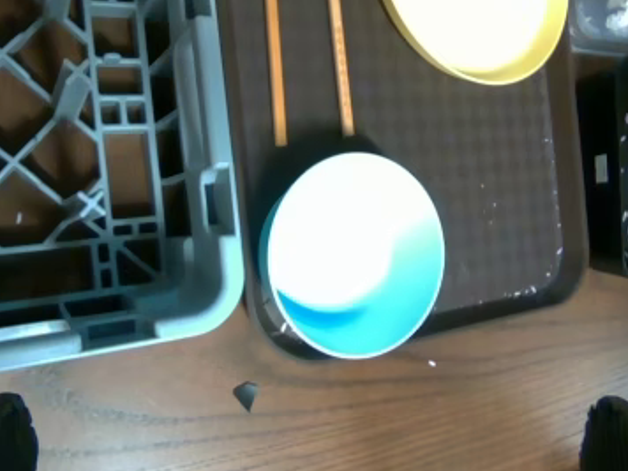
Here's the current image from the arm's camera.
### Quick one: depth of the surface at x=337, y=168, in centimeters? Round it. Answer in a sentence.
The camera sees the surface at x=337, y=168 at a depth of 34 centimetres.

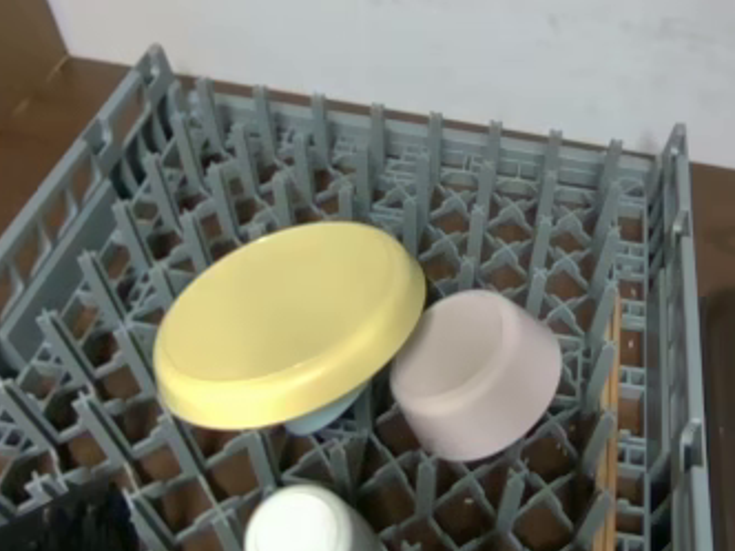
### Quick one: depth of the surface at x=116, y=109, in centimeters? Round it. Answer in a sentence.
The camera sees the surface at x=116, y=109 at a depth of 64 centimetres.

